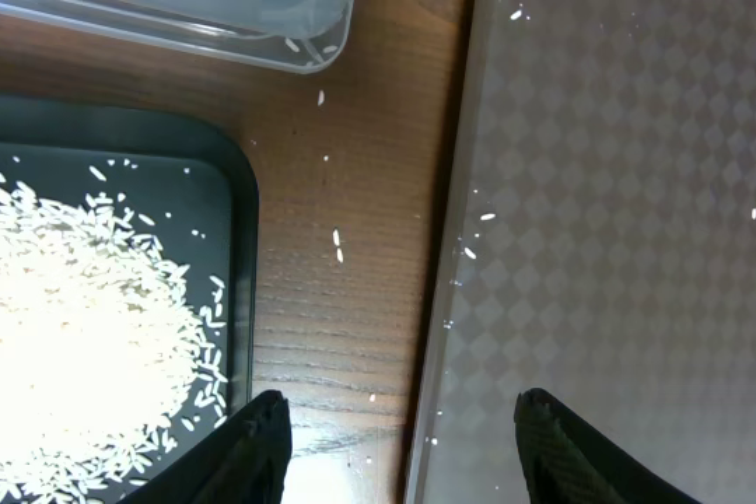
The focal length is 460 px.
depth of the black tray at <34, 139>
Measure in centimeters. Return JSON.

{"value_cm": 15.9}

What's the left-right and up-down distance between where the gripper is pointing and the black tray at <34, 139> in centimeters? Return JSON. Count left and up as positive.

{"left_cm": 12.8, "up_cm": 3.8}

